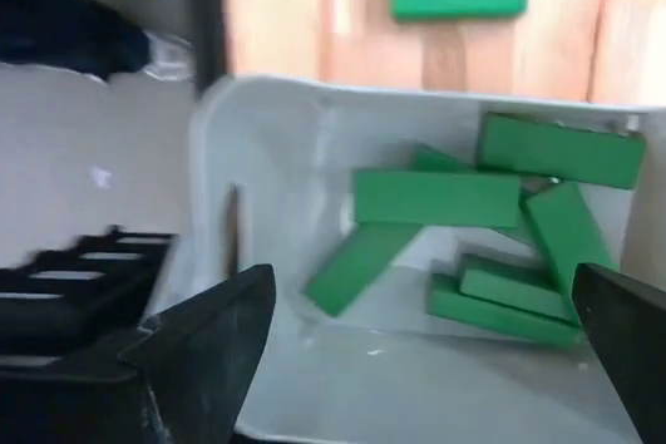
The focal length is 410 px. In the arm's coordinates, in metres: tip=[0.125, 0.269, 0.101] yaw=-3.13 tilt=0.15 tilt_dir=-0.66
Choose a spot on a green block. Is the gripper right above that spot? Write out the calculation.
Green block: at (527, 147)
Where the gripper would land: (439, 209)
Error right in the image ≈ 0.039 m
Error up in the image ≈ 0.028 m
Image right, in the arm's axes = (cos(yaw), sin(yaw)) = (cos(-3.13), sin(-3.13)) = (-1.000, -0.012)
Image up, in the arm's axes = (-sin(yaw), cos(yaw)) = (0.012, -1.000)
Move = error right × image right + error up × image up = 0.039 × (-1.000, -0.012) + 0.028 × (0.012, -1.000) = (-0.039, -0.028) m
Goal = tip + move = (0.125, 0.269) + (-0.039, -0.028) = (0.086, 0.241) m
Length of the move = √((-0.039)² + (-0.028)²) = 0.048 m
Lined up (within 0.02 m)? 0.048 ≥ 0.02, so no
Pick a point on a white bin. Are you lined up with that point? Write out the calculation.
White bin: at (379, 375)
Where the gripper would land: (439, 209)
Error right in the image ≈ -0.025 m
Error up in the image ≈ -0.076 m
Image right, in the arm's axes = (cos(yaw), sin(yaw)) = (cos(-3.13), sin(-3.13)) = (-1.000, -0.012)
Image up, in the arm's axes = (-sin(yaw), cos(yaw)) = (0.012, -1.000)
Move = error right × image right + error up × image up = -0.025 × (-1.000, -0.012) + (-0.076) × (0.012, -1.000) = (0.024, 0.076) m
Goal = tip + move = (0.125, 0.269) + (0.024, 0.076) = (0.149, 0.345) m
Length of the move = √(0.024² + 0.076²) = 0.080 m
Lined up (within 0.02 m)? 0.080 ≥ 0.02, so no
